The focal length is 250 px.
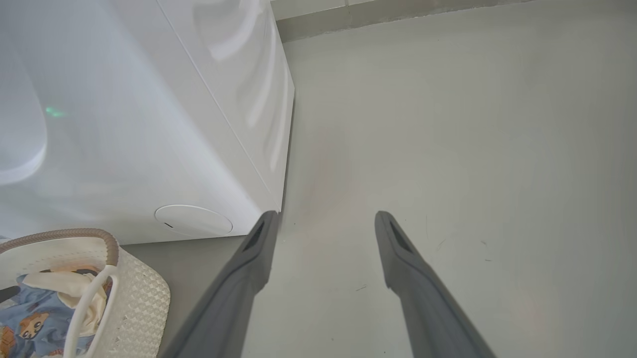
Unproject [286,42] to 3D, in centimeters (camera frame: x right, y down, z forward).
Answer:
(-10.6, -44.3, 78.8)

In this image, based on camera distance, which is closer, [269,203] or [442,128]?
[269,203]

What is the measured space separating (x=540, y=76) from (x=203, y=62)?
0.626 metres

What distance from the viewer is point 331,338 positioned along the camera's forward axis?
29.7 centimetres

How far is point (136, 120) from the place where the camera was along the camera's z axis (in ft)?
0.656

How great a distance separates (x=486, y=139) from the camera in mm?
421

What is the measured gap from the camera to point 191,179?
268 mm

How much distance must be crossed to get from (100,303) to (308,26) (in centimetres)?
82.8

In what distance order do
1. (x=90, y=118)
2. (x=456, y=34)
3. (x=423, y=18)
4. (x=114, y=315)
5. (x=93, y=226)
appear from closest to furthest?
(x=90, y=118) < (x=114, y=315) < (x=93, y=226) < (x=456, y=34) < (x=423, y=18)

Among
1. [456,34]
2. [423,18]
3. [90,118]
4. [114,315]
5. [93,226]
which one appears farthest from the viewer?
[423,18]

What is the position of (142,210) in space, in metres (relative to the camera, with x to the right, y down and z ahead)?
(-0.241, 0.045, 0.327)

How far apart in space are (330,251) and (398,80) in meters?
0.426

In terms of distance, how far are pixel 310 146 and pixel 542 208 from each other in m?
0.384

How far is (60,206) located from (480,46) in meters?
0.870

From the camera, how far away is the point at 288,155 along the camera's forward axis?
498 millimetres

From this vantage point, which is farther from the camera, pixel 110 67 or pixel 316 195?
pixel 316 195

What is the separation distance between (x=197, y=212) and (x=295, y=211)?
153mm

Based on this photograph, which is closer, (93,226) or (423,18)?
(93,226)

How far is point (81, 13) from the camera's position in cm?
13.4

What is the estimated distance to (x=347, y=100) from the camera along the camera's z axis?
0.561m

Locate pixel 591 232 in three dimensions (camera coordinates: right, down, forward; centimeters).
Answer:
(35.4, 7.2, 30.1)

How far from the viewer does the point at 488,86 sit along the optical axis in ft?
1.626

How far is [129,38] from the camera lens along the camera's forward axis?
0.149 metres
